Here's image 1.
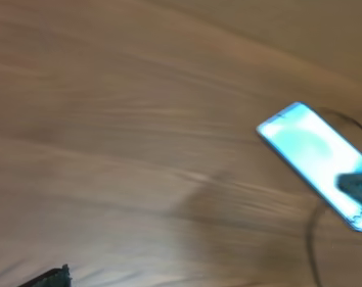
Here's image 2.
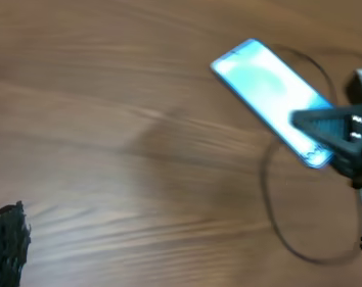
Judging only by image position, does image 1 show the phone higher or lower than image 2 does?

lower

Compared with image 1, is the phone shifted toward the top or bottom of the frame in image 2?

top

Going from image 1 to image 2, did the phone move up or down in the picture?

up

